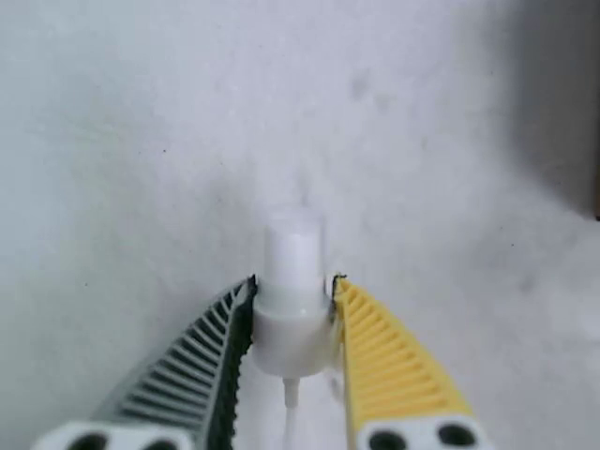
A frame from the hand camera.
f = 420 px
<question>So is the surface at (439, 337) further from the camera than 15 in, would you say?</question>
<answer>No</answer>
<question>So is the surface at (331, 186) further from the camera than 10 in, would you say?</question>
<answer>No</answer>
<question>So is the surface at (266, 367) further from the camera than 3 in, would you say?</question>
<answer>Yes</answer>
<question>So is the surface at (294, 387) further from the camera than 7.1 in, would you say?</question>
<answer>No</answer>
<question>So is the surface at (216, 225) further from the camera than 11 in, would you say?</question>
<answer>No</answer>
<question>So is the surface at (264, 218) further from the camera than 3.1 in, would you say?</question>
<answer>Yes</answer>
